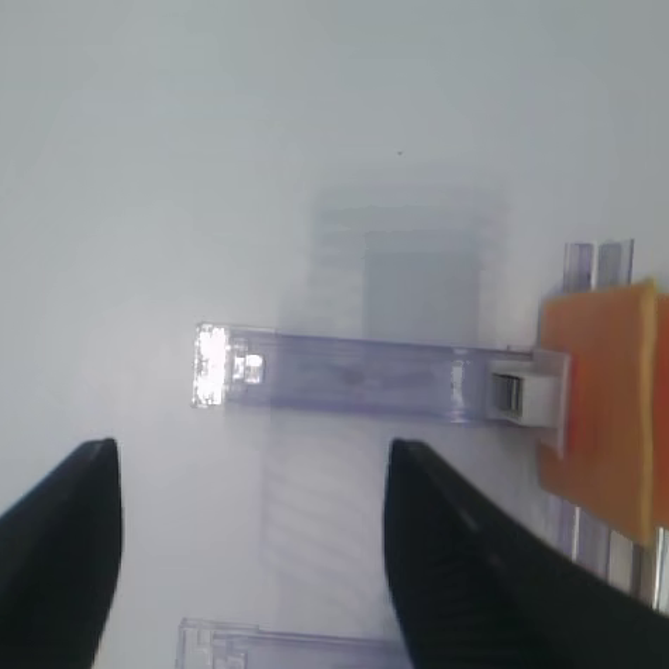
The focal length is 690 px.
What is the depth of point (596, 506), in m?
0.249
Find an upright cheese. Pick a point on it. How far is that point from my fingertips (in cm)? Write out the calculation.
Where the fingertips would meet: pixel (255, 466), depth ≈ 12.1 cm
Upright cheese: pixel (614, 409), depth ≈ 23.6 cm
Forward = object depth − fingertip depth = 23.6 − 12.1 = 11.5 cm
Right of the fingertips ≈ 12.3 cm
Down from the fingertips ≈ 0.7 cm
Straight-line distance = √(forward² + right² + down²) = √(11.5² + 12.3² + 0.7²) = 16.9 cm
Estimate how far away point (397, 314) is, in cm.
31.6
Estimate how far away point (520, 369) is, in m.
0.303
